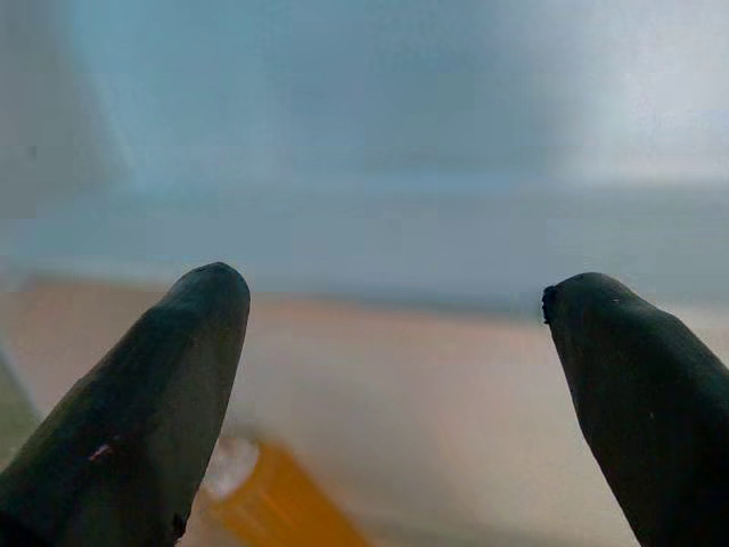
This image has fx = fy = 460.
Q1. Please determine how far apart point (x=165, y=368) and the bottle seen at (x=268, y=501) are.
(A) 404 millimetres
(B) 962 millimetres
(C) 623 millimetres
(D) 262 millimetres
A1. (D)

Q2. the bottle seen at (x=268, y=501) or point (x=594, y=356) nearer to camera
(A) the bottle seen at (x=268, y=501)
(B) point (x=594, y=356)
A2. (B)

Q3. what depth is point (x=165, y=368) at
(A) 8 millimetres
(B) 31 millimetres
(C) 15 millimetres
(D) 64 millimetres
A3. (D)

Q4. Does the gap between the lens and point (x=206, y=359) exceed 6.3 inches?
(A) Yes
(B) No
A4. (B)

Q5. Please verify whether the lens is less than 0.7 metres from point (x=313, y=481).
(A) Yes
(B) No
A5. (A)

